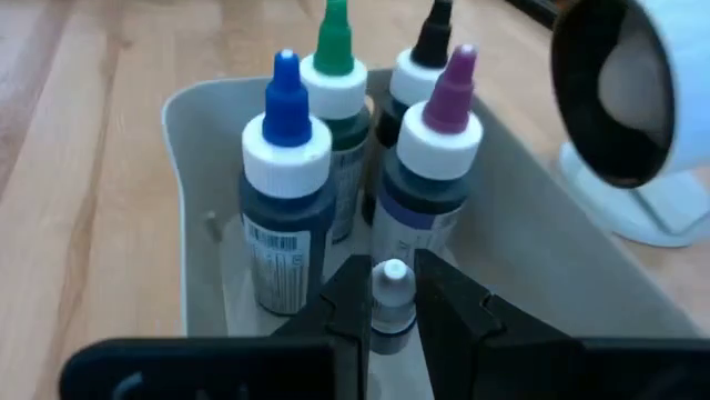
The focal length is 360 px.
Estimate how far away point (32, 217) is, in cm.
19.5
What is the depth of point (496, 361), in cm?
5.4
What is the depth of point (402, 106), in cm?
15.3
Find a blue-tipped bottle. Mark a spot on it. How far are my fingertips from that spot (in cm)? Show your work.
Where the fingertips would meet: at (391, 262), depth: about 10.9 cm
Blue-tipped bottle: at (286, 188), depth: about 10.6 cm
Forward = object depth - fingertip depth = 10.6 - 10.9 = -0.3 cm
Right of the fingertips: about -3.1 cm
Down from the fingertips: about -2.2 cm
Straight-line distance = sqrt(forward^2 + right^2 + down^2) = sqrt((-0.3)^2 + (-3.1)^2 + (-2.2)^2) = 3.8 cm
